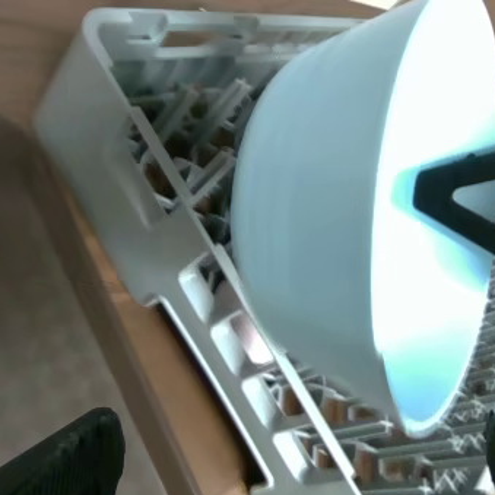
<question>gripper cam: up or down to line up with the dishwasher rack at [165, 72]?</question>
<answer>up</answer>
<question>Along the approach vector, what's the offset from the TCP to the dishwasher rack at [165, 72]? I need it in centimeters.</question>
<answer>33.5cm</answer>
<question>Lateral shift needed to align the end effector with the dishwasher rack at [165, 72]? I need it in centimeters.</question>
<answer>left: 11.3cm</answer>
